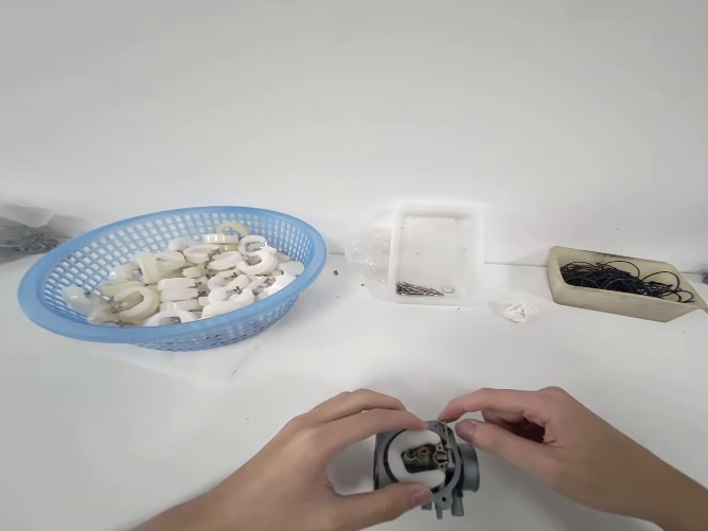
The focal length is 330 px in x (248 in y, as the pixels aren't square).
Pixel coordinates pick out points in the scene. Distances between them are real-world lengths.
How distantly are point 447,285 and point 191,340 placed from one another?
321 mm

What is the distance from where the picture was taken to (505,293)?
0.459m

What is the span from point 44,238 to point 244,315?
0.443 meters

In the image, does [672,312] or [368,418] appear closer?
[368,418]

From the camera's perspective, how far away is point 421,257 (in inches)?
18.30

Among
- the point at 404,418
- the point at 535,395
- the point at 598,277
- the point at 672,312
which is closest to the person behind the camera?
the point at 535,395

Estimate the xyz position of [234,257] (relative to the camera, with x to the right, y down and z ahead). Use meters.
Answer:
(-0.148, -0.014, 0.440)

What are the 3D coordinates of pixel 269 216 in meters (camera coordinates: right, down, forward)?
(-0.113, -0.090, 0.472)

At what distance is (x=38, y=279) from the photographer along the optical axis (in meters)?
0.347

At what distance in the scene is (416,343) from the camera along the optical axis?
1.271 ft

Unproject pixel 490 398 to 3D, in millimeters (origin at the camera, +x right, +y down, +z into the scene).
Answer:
(95, 121, 226)

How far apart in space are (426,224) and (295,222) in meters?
0.178

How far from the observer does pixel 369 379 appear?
0.347 metres

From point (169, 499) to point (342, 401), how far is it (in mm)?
146

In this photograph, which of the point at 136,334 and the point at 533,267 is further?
the point at 533,267

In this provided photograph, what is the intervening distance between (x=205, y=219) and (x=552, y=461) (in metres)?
0.500

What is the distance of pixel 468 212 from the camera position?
43.7 centimetres

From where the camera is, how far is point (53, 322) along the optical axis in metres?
0.295

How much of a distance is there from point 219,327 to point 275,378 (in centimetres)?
9.2

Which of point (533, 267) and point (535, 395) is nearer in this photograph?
point (535, 395)

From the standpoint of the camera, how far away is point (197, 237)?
494 mm

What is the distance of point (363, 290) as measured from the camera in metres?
0.468

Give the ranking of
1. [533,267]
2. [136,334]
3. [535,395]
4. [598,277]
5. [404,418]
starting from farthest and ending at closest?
1. [533,267]
2. [598,277]
3. [136,334]
4. [404,418]
5. [535,395]
